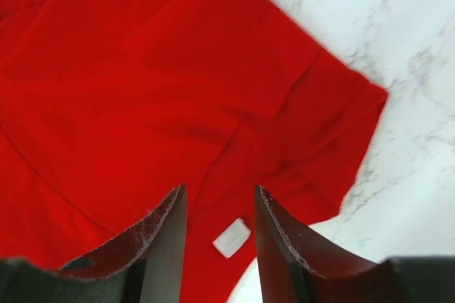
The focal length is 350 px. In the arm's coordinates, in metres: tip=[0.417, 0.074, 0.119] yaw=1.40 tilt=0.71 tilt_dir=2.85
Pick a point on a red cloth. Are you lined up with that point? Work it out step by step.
Red cloth: at (122, 68)
Spot straight below the gripper: (205, 158)
Error right in the picture ≈ -0.052 m
Error up in the picture ≈ 0.060 m
Picture right, in the arm's axes = (cos(yaw), sin(yaw)) = (cos(1.40), sin(1.40)) = (0.170, 0.985)
Picture up, in the arm's axes = (-sin(yaw), cos(yaw)) = (-0.985, 0.170)
Move = error right · picture right + error up · picture up = -0.052 · (0.170, 0.985) + 0.060 · (-0.985, 0.170) = (-0.068, -0.041) m
New position = tip + move = (0.417, 0.074) + (-0.068, -0.041) = (0.349, 0.033) m
Distance to move = √((-0.068)² + (-0.041)²) = 0.079 m
Lined up (within 0.02 m)? 0.079 ≥ 0.02, so no
